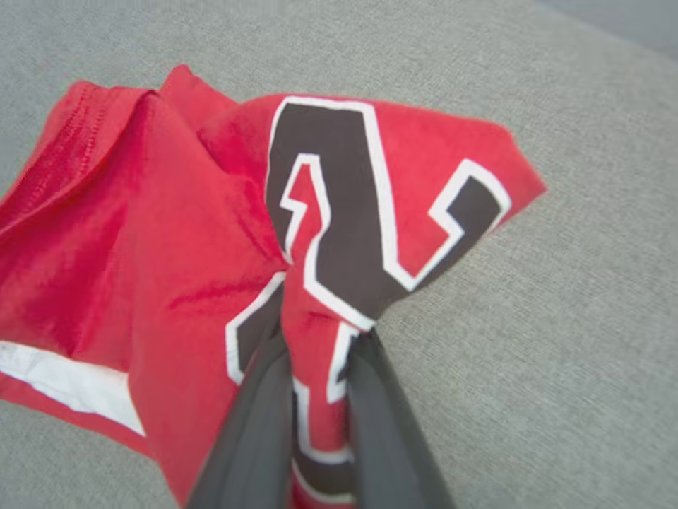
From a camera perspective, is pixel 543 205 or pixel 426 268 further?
pixel 543 205

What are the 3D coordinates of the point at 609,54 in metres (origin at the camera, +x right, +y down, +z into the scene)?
(0.178, -0.131, 0.235)

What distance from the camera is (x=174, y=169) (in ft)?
0.423

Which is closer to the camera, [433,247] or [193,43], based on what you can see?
[433,247]

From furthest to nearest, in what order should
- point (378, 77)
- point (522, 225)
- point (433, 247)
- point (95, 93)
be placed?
point (378, 77) → point (522, 225) → point (95, 93) → point (433, 247)

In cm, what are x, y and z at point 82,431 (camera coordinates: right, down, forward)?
(-12.9, 9.0, 16.1)

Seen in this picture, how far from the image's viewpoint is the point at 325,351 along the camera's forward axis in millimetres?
68

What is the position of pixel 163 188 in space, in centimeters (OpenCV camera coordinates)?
(-6.8, -2.6, 12.9)

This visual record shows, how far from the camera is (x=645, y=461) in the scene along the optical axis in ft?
0.494

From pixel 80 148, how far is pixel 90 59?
0.470ft

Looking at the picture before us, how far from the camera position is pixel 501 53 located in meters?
0.227

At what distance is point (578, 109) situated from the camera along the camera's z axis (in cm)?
21.2

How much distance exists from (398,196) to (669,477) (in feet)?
0.597

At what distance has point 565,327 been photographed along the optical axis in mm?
168

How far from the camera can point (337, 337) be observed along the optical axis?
2.66 inches

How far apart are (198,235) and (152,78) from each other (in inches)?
6.67

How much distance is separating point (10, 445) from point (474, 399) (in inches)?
9.32

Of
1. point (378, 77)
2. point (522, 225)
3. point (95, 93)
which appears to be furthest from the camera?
point (378, 77)

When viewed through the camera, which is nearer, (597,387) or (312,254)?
(312,254)

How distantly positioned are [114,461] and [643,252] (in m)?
0.280

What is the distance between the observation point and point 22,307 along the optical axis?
0.416ft

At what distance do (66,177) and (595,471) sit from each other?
0.258 m

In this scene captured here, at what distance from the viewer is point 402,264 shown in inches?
2.70
